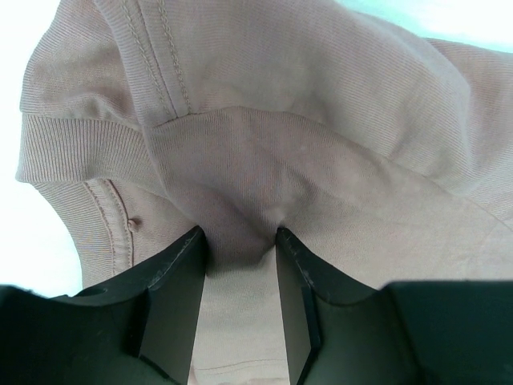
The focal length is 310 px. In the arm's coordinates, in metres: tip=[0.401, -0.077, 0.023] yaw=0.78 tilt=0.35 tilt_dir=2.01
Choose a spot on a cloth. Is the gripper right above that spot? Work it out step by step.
Cloth: pixel (241, 119)
Spot straight below the gripper: (241, 233)
Offset right in the picture ≈ 0.002 m
Offset up in the picture ≈ 0.053 m
Picture right, in the arm's axes = (cos(yaw), sin(yaw)) = (cos(0.78), sin(0.78)) = (0.711, 0.703)
Picture up, in the arm's axes = (-sin(yaw), cos(yaw)) = (-0.703, 0.711)
Move = offset right * picture right + offset up * picture up = 0.002 * (0.711, 0.703) + 0.053 * (-0.703, 0.711) = (-0.036, 0.039) m
Goal = tip + move = (0.401, -0.077) + (-0.036, 0.039) = (0.365, -0.038) m
Distance to move = sqrt((-0.036)^2 + 0.039^2) = 0.053 m
Lined up (within 0.02 m)? 0.053 >= 0.02, so no
